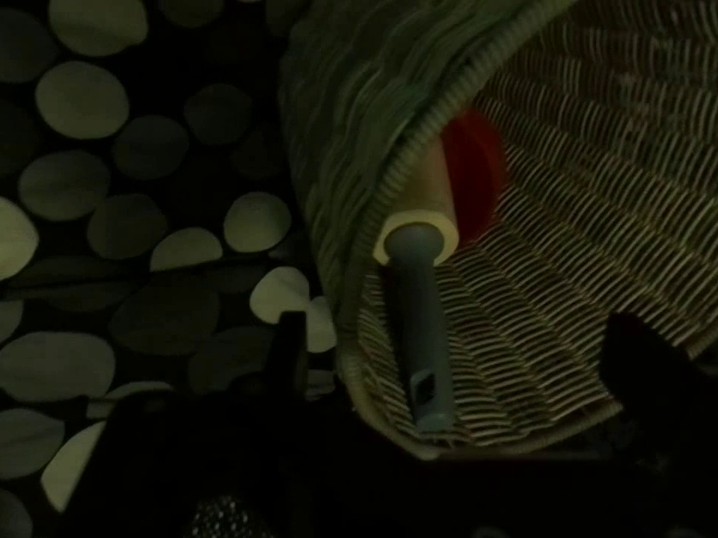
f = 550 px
<question>Point to the grey handle.</question>
<answer>(423, 335)</answer>
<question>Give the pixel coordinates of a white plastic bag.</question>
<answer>white plastic bag not found</answer>
<question>For this photo, is the pale roller or the spot at (309, 262) closer to the camera?</question>
<answer>the pale roller</answer>
